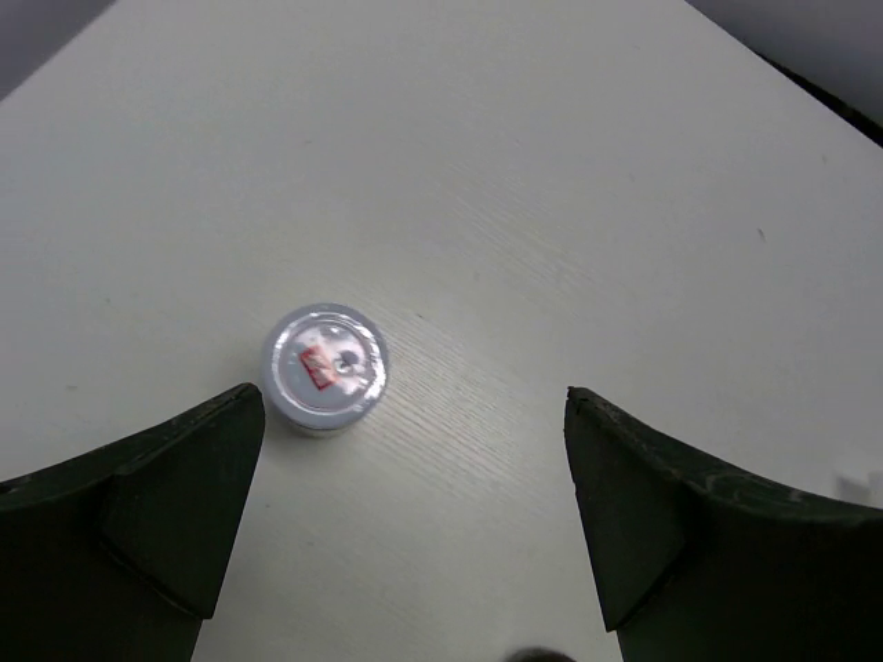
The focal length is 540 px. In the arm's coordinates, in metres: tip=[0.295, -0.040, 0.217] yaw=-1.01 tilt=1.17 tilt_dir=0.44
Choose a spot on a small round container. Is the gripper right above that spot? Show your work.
Small round container: pixel (326, 359)
Spot straight below the gripper: (339, 445)
Gap right in the image: about -0.017 m
Gap up in the image: about 0.034 m
Image right, in the arm's axes = (cos(yaw), sin(yaw)) = (cos(-1.01), sin(-1.01)) = (0.532, -0.847)
Image up, in the arm's axes = (-sin(yaw), cos(yaw)) = (0.847, 0.532)
Move = gap right * image right + gap up * image up = -0.017 * (0.532, -0.847) + 0.034 * (0.847, 0.532) = (0.020, 0.032) m
Target = tip + move = (0.295, -0.040) + (0.020, 0.032) = (0.315, -0.008) m
Length of the move = sqrt(0.020^2 + 0.032^2) = 0.038 m
Lined up (within 0.02 m)? 0.038 >= 0.02, so no
